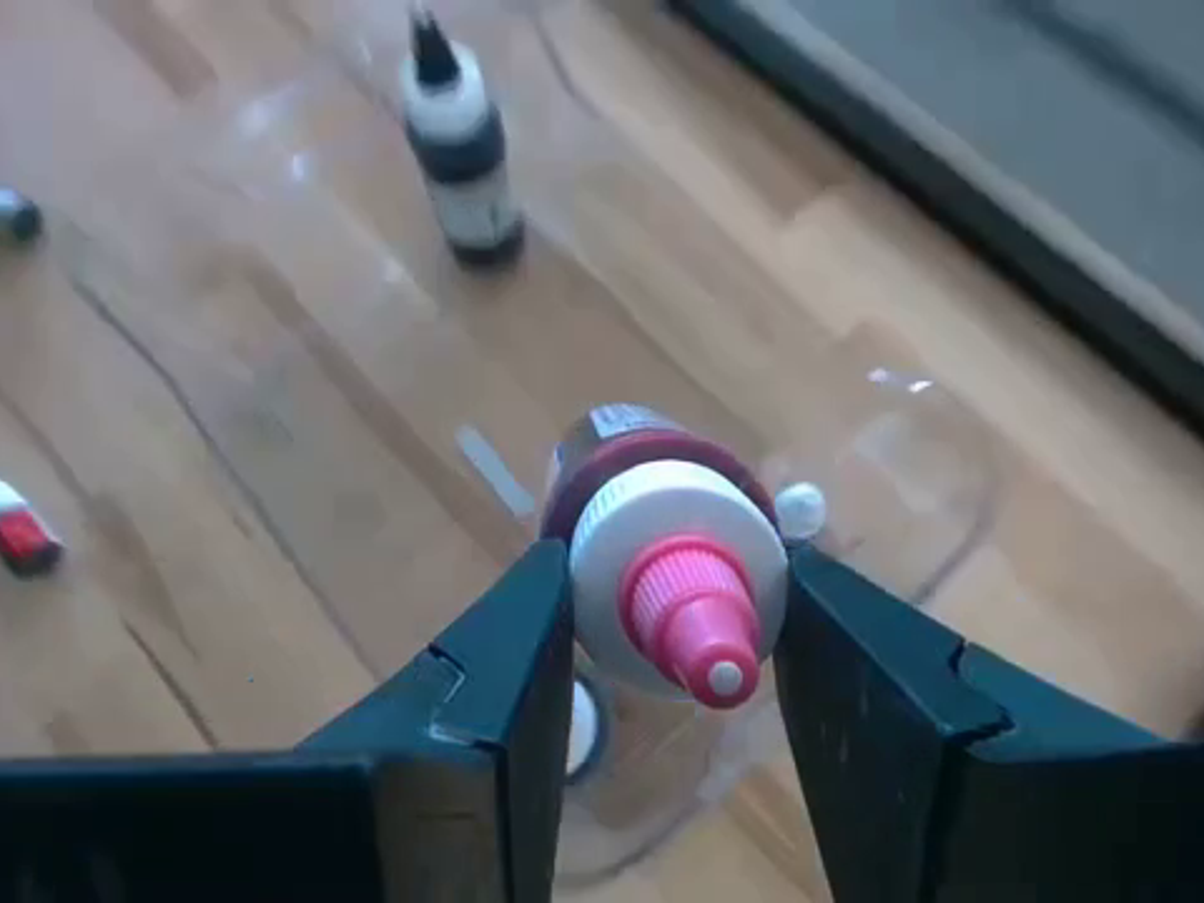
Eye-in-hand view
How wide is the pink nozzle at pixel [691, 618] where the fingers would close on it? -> 1.4 cm
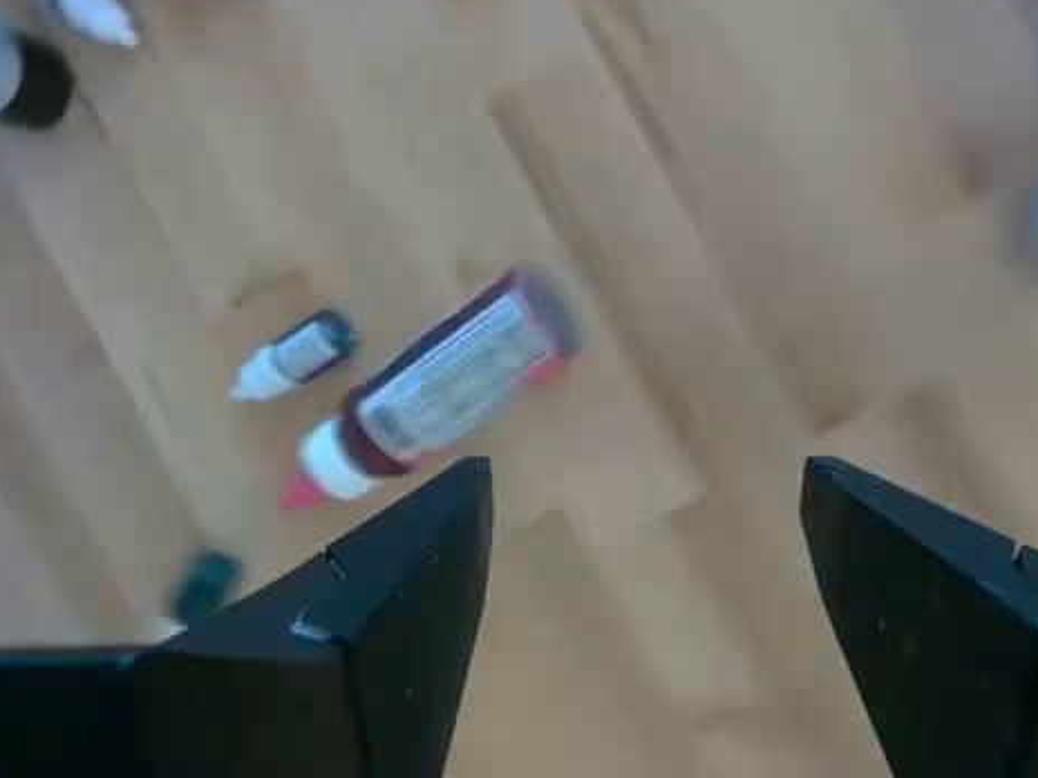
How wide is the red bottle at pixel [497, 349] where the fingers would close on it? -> 3.3 cm
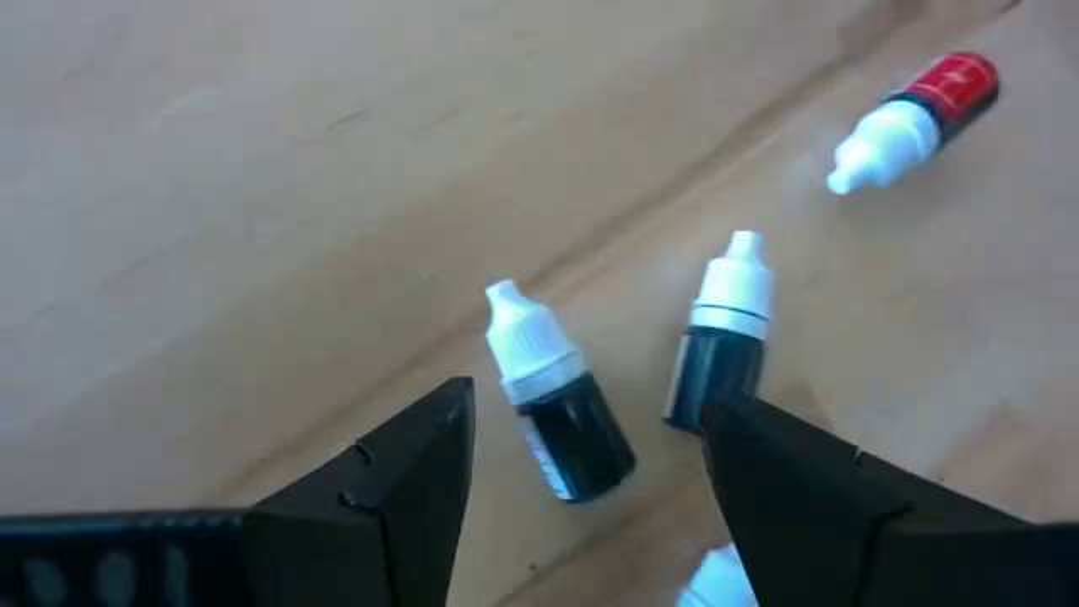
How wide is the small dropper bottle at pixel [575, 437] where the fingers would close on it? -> 1.7 cm
